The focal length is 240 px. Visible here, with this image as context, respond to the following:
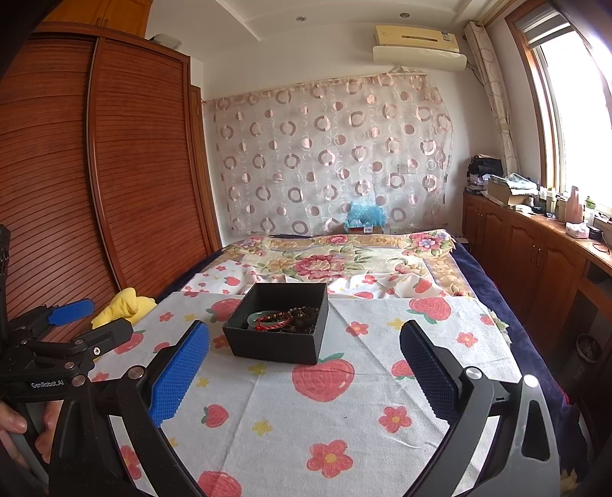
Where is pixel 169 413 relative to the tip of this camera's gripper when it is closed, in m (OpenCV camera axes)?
(-0.051, 0.021, -0.067)

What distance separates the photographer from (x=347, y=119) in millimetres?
1801

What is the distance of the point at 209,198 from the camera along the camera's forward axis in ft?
7.24

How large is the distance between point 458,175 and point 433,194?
329 millimetres

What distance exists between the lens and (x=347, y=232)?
202.1 centimetres

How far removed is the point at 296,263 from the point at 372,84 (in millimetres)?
1724

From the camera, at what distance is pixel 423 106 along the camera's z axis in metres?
1.57

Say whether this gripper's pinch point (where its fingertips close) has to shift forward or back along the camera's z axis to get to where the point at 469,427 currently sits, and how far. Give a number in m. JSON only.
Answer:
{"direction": "back", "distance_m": 0.091}

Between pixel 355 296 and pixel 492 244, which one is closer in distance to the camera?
pixel 355 296

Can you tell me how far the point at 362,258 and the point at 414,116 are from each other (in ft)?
4.80

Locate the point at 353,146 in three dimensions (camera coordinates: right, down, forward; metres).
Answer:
(0.431, -0.985, 1.897)

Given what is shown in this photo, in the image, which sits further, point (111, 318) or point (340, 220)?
point (340, 220)

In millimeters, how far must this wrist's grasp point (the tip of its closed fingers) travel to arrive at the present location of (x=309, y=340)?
157

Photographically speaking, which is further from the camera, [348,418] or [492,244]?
[492,244]

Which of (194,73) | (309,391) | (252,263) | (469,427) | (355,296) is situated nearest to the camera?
(469,427)

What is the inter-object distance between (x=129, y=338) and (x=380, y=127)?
7.147 ft

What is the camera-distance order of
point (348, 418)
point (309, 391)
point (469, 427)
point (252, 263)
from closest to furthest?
1. point (469, 427)
2. point (348, 418)
3. point (309, 391)
4. point (252, 263)

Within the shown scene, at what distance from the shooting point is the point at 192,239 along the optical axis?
129.4 cm

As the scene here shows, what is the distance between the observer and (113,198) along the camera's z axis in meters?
0.72

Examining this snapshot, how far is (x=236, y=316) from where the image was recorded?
1.100 feet

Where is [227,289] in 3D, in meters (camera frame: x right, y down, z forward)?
(-0.345, 0.144, 1.011)

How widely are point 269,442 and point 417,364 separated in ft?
0.66

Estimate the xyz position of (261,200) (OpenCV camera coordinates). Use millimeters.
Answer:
(-432, -565, 2255)

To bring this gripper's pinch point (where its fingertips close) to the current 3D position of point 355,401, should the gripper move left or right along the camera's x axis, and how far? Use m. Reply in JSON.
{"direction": "right", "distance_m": 0.057}

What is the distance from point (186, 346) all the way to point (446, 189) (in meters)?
2.31

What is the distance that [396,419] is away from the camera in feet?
0.64

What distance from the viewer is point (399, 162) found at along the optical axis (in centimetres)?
185.0
